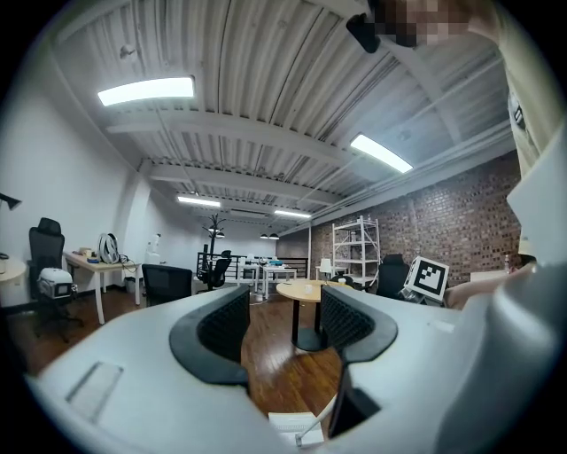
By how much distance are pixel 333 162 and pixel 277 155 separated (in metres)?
1.025

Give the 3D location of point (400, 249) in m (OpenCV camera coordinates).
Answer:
(2.308, 0.520, 2.149)

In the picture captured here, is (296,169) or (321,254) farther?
(321,254)

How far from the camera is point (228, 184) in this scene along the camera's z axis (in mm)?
2762

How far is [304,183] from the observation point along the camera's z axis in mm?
3262

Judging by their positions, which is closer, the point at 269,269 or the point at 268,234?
the point at 269,269

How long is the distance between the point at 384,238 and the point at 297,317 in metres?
2.465

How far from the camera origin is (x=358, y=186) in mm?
3140

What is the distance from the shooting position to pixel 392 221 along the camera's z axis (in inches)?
93.96

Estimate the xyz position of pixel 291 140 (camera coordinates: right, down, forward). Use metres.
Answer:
(0.089, -1.162, 1.680)

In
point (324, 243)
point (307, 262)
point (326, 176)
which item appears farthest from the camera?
point (307, 262)

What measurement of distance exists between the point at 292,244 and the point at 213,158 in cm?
424.2

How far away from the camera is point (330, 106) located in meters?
1.306

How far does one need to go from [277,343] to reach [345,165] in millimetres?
2743

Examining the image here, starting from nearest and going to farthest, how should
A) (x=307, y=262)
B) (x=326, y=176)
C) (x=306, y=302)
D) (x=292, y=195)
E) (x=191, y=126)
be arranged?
(x=191, y=126) < (x=306, y=302) < (x=326, y=176) < (x=292, y=195) < (x=307, y=262)

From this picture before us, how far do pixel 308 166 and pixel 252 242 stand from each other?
356.6 cm

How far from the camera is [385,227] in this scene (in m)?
2.539

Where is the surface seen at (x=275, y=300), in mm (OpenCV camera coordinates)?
(-222, 1776, 2830)

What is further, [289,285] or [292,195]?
[292,195]

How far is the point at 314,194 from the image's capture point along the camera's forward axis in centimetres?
349.9

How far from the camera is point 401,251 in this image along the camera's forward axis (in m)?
2.106

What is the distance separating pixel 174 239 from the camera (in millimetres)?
3896

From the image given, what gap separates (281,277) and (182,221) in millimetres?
4381
